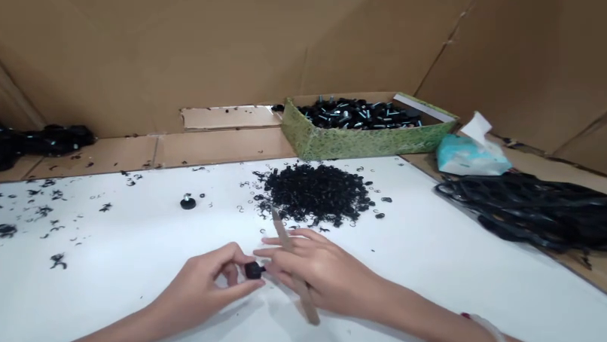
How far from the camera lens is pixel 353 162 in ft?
1.818

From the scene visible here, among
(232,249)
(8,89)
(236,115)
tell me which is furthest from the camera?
(236,115)

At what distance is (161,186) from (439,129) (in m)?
0.556

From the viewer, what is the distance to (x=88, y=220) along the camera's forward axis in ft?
0.989

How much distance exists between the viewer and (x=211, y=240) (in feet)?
1.052

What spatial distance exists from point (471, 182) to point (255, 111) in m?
0.566

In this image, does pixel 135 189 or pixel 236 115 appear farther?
pixel 236 115

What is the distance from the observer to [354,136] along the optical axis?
47.7cm

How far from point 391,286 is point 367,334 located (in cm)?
7.9

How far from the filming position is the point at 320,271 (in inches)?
8.85

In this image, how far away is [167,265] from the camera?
0.278m

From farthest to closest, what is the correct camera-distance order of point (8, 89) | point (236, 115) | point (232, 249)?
point (236, 115) > point (8, 89) > point (232, 249)

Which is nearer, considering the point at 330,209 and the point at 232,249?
the point at 232,249

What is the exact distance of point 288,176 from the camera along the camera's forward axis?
44.1 cm

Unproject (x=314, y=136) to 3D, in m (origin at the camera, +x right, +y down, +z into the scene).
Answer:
(0.018, -0.087, 0.464)

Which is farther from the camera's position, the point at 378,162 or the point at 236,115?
the point at 236,115

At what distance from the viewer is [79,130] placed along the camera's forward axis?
1.300ft

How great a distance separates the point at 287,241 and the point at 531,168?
54.6 centimetres

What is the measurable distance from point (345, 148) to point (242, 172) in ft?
0.714

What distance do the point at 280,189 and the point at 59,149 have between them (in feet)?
1.573

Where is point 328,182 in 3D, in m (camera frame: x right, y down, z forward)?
(0.039, 0.026, 0.422)

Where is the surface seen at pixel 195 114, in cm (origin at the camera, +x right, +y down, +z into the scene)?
(-30.8, -21.6, 63.0)

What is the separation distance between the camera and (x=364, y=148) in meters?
0.529
